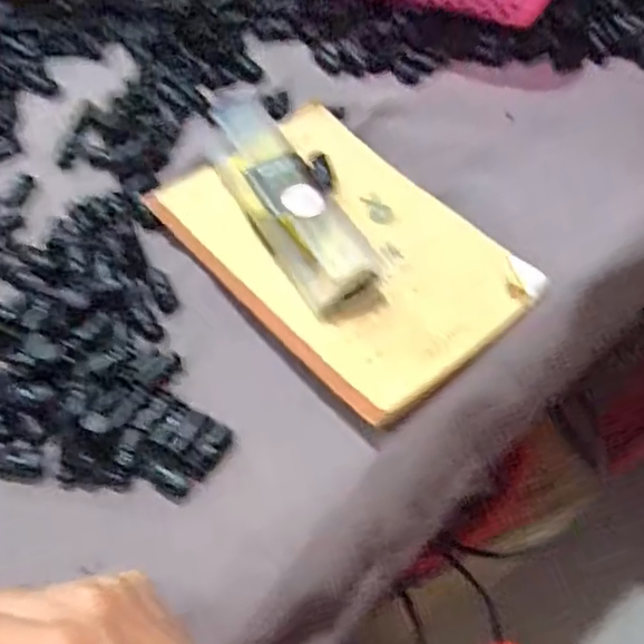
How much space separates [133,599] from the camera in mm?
274

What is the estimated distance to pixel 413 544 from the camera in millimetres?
378

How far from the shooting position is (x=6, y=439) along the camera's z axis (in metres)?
0.35

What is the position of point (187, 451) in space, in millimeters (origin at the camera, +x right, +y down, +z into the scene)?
(-68, 65, 347)

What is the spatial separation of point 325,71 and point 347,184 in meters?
0.11

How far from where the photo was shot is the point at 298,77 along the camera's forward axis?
50.8cm

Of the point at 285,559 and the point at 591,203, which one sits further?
the point at 591,203

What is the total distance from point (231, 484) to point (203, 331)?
3.73 inches

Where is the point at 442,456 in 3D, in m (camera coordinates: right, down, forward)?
(0.068, 0.075, 0.387)

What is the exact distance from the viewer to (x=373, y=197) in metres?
0.44

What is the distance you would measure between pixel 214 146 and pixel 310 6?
15.0 centimetres

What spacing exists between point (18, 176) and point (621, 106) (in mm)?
422

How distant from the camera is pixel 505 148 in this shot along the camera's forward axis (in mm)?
482

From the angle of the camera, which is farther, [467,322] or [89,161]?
[89,161]

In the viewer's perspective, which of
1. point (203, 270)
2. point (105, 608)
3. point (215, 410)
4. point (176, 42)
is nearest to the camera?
point (105, 608)

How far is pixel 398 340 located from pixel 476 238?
8.9cm

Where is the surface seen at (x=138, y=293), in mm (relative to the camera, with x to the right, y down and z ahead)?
(-106, -16, 398)

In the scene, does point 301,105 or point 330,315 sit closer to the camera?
point 330,315

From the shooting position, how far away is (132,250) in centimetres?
41.4

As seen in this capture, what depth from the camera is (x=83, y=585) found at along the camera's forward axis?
0.27 metres

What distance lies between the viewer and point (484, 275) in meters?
0.41

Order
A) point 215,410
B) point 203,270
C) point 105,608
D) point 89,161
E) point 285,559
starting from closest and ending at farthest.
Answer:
1. point 105,608
2. point 285,559
3. point 215,410
4. point 203,270
5. point 89,161

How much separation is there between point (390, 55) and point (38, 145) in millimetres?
260
